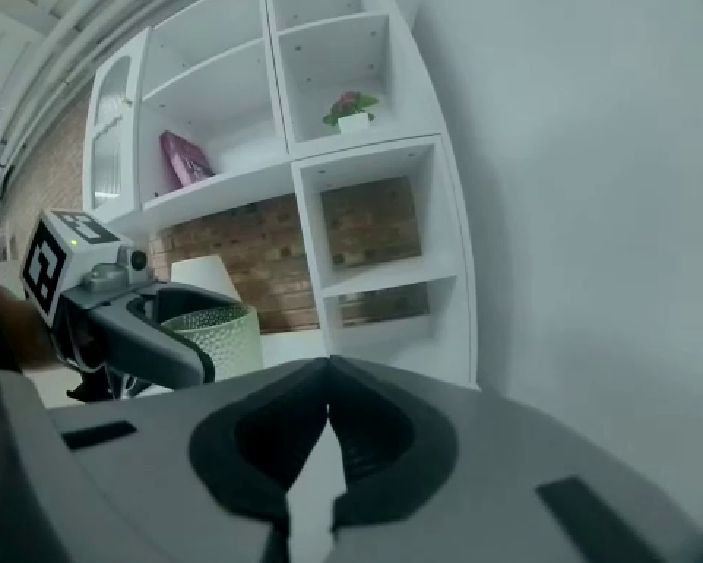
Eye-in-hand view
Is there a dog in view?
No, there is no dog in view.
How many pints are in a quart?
Two pints
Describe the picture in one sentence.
A wrist-level view shows a gripper in front, another gripper with a marker cube by a green textured cup, and white shelves against a brick wall.
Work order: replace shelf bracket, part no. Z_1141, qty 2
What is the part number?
Z_1141
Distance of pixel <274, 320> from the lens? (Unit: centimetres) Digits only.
75.0
